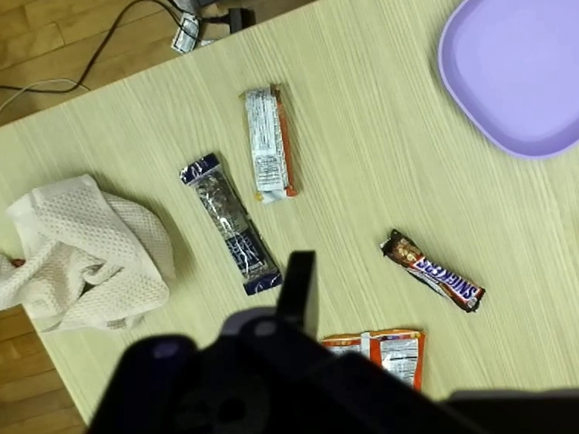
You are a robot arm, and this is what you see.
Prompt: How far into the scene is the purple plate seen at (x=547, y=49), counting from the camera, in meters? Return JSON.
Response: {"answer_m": 0.545}

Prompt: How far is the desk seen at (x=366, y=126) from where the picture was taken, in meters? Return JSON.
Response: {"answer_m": 0.602}

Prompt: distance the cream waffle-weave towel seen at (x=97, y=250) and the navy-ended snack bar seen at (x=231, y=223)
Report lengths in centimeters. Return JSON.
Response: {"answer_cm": 14.1}

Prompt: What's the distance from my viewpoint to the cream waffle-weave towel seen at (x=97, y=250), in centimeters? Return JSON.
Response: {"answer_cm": 63.1}

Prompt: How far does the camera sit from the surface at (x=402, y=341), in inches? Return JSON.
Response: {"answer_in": 25.0}

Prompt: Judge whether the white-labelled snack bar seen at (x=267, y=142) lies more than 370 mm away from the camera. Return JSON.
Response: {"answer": true}

